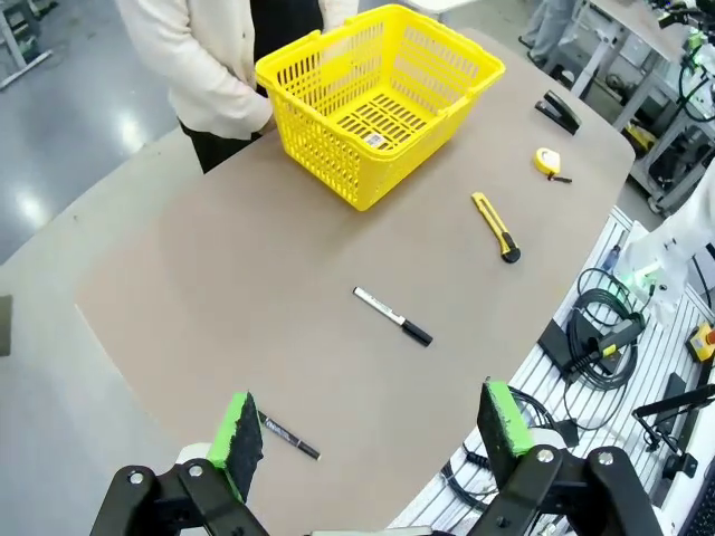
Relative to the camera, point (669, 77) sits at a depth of 148.7 centimeters.
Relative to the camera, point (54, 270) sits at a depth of 141.3 centimeters.
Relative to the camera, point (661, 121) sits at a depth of 193.6 centimeters.
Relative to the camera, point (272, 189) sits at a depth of 66.0 centimeters.
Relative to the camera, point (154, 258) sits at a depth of 58.2 centimeters.
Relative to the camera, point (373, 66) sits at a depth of 72.6 centimeters.
